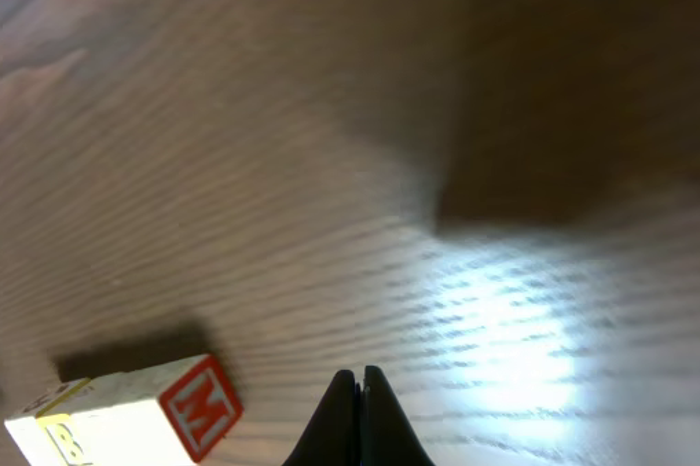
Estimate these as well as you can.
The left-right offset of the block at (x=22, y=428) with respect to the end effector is 15 cm to the left.
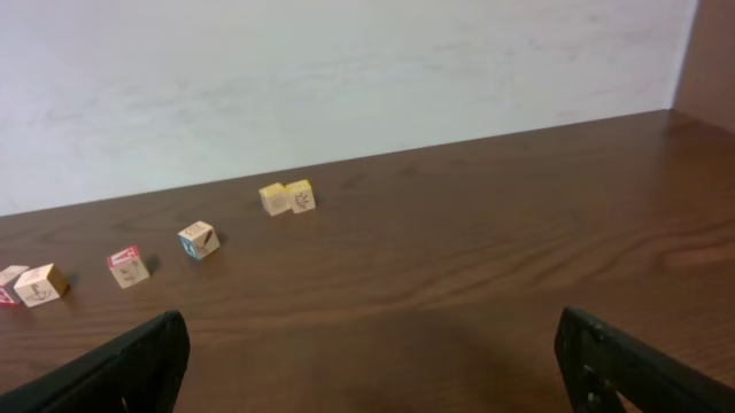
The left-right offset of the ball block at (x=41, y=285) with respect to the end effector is 34 cm to the left.
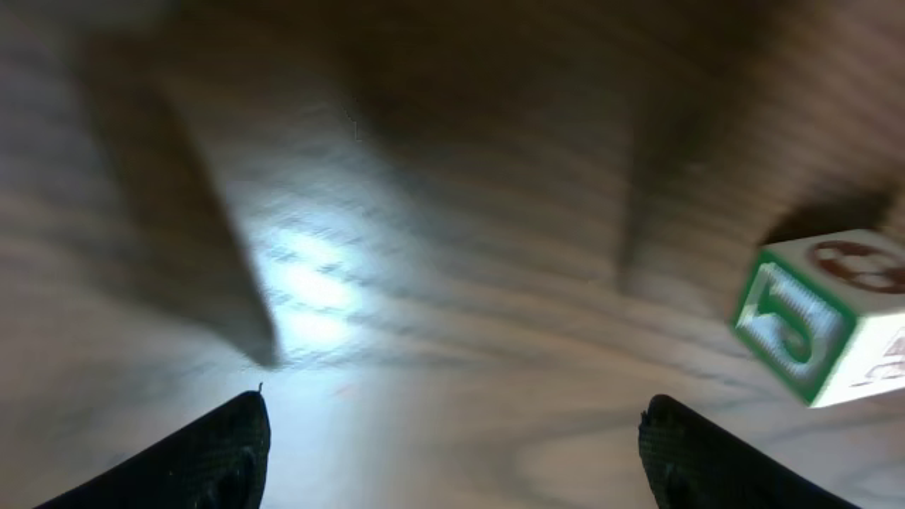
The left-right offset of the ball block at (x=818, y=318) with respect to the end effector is 8 cm to the right.
